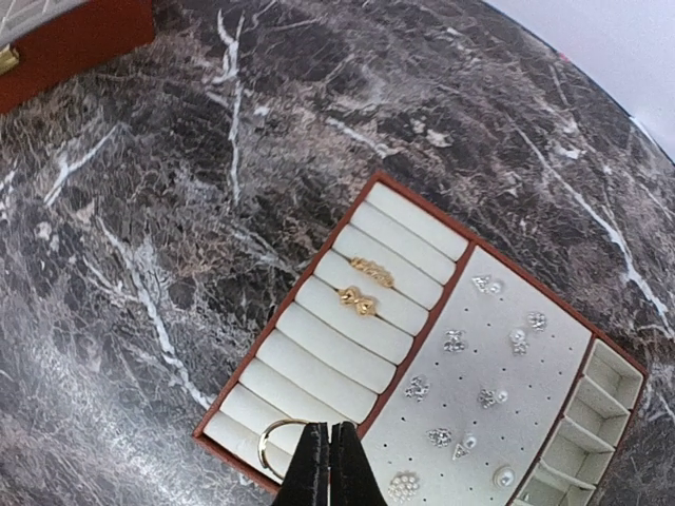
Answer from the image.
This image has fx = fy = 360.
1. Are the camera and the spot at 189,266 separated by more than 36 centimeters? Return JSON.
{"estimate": false}
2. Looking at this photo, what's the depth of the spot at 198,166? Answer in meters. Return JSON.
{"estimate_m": 0.196}
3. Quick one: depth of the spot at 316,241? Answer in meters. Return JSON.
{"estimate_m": 0.189}
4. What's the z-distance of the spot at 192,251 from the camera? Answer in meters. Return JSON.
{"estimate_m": 0.184}
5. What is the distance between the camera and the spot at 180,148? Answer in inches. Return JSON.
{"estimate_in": 7.8}
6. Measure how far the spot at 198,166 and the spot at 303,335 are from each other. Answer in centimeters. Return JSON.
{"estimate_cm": 11.5}
